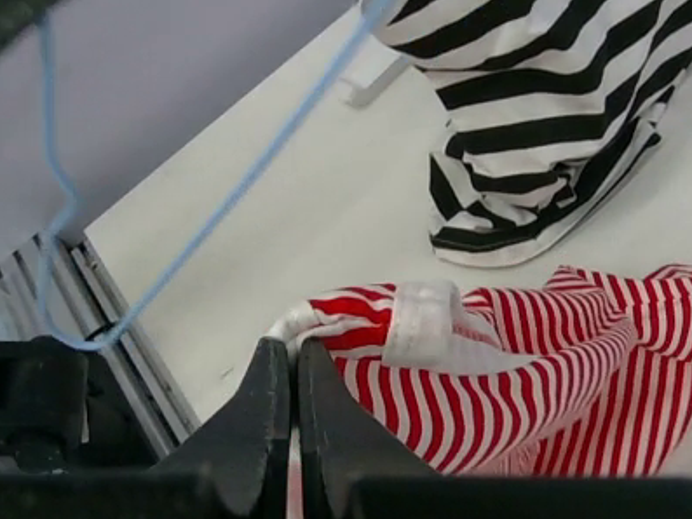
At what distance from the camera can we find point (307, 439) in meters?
0.091

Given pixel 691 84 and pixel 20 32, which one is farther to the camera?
pixel 691 84

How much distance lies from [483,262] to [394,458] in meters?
0.481

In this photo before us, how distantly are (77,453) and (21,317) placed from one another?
25.3cm

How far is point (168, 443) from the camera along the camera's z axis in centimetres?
57.5

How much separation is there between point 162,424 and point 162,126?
0.366 meters

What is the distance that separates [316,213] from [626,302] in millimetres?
293

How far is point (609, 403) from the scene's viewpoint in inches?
16.87

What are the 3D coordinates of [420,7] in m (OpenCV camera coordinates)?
(0.045, -0.152, 0.417)

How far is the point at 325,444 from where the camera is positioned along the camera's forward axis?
0.087 metres

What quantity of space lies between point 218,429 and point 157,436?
1.717 ft

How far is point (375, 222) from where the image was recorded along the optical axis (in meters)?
0.619

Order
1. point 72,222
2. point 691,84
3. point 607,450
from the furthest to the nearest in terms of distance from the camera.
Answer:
point 72,222 → point 691,84 → point 607,450

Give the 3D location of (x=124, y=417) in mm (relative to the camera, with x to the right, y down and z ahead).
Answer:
(-193, 138, 583)

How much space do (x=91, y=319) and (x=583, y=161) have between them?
0.478m

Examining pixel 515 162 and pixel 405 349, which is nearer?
pixel 405 349

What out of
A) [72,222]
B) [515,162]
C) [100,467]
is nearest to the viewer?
[515,162]

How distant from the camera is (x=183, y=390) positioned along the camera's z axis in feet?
1.948

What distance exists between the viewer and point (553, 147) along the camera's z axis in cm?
48.3

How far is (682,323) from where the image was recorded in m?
0.446

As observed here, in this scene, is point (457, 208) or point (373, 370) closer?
point (373, 370)

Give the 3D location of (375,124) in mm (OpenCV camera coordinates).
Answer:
(29, -134, 682)

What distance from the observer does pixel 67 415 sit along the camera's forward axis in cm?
47.6
